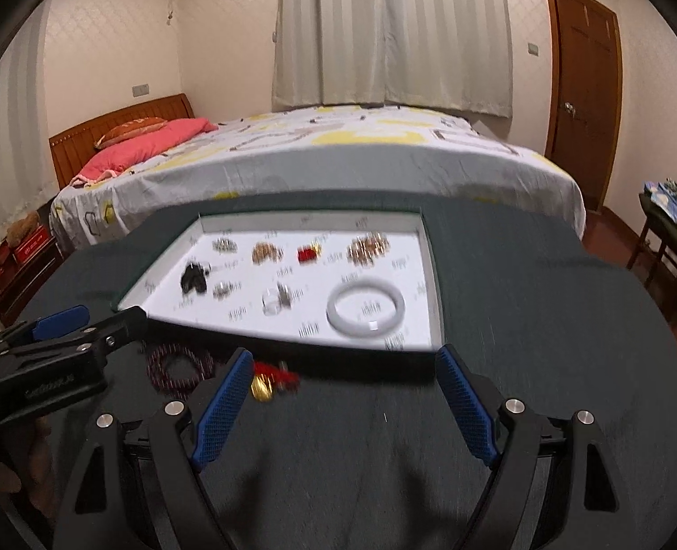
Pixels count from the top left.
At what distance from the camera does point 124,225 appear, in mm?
698 millimetres
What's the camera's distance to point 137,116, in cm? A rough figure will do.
128 centimetres
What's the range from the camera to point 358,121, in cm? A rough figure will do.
89 centimetres
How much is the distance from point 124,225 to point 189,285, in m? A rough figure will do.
0.71 metres
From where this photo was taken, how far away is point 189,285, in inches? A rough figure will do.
11 inches
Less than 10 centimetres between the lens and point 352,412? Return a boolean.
false
